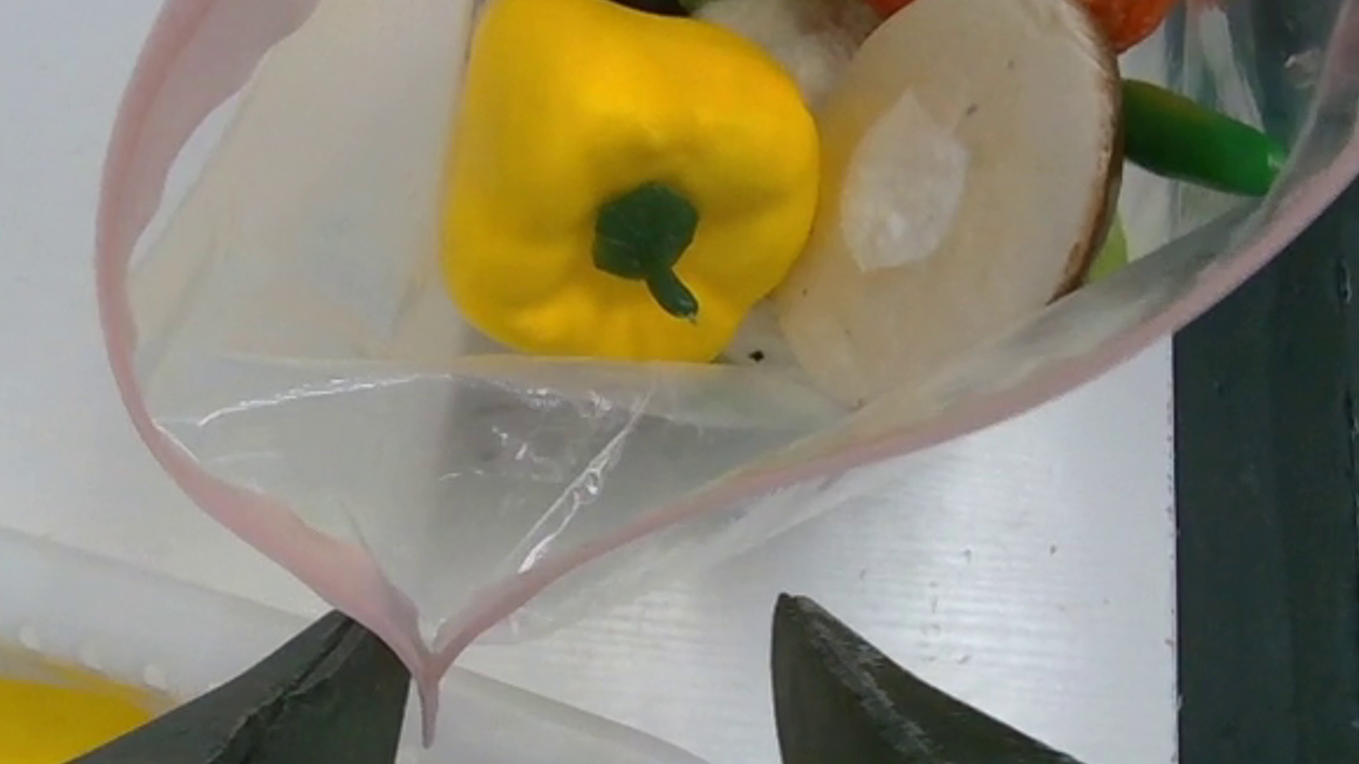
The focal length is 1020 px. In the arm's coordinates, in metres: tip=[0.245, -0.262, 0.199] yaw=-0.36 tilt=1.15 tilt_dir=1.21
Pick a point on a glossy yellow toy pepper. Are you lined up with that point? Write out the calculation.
Glossy yellow toy pepper: at (636, 137)
Where the gripper would land if lowered vertically: (584, 710)
Gap right in the image ≈ 0.007 m
Gap up in the image ≈ 0.086 m
Image right, in the arm's axes = (cos(yaw), sin(yaw)) = (cos(-0.36), sin(-0.36)) = (0.936, -0.352)
Image up, in the arm's axes = (-sin(yaw), cos(yaw)) = (0.352, 0.936)
Move = gap right × image right + gap up × image up = 0.007 × (0.936, -0.352) + 0.086 × (0.352, 0.936) = (0.037, 0.078) m
New position = tip + move = (0.245, -0.262) + (0.037, 0.078) = (0.282, -0.184) m
Distance to move = √(0.037² + 0.078²) = 0.086 m
Lined up (within 0.02 m)? 0.086 ≥ 0.02, so no
